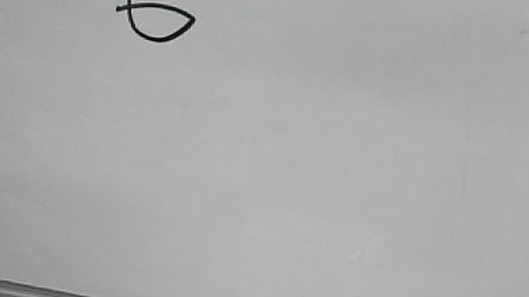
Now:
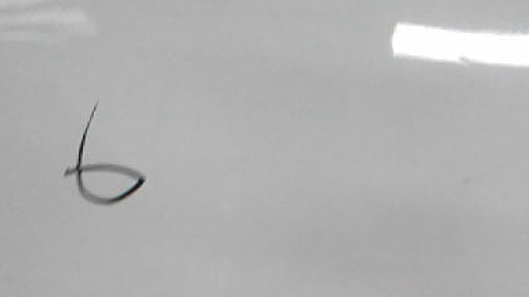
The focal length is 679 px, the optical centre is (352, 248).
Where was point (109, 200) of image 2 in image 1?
[161, 39]
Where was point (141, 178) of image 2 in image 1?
[191, 19]
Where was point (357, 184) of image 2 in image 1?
[408, 28]
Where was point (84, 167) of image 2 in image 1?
[135, 5]
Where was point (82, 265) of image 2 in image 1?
[139, 103]
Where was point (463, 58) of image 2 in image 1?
out of view
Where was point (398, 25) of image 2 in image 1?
out of view
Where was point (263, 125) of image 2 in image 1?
out of view
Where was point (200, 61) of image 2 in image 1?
out of view
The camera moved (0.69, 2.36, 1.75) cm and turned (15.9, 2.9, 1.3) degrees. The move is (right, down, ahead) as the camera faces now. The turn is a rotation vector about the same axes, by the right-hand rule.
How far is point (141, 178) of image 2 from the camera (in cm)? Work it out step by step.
Same point in image 1: (191, 19)
Lens distortion: small
With the camera's turn undone = (191, 19) rotated by (-15.9, -2.9, -1.3) degrees = (160, 218)
Disparity in y = 218 − 178 = 40 px
Pixels from centre = 218 − 248 = -30 px
Depth = (focal length × move down − pixels from centre × move ahead) / disparity = (679 × 2.36 − (-30) × 1.75) / 40 = (1602.44 − (-52.5)) / 40 = 1654.94 / 40 = 41.4 cm
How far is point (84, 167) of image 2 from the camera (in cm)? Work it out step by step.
Same point in image 1: (135, 5)
Lens distortion: small
With the camera's turn undone = (135, 5) rotated by (-15.9, -2.9, -1.3) degrees = (107, 206)
Disparity in y = 206 − 167 = 39 px
Pixels from centre = 206 − 248 = -42 px
Depth = (focal length × move down − pixels from centre × move ahead) / disparity = (679 × 2.36 − (-42) × 1.75) / 39 = (1602.44 − (-73.5)) / 39 = 1675.94 / 39 = 43.0 cm
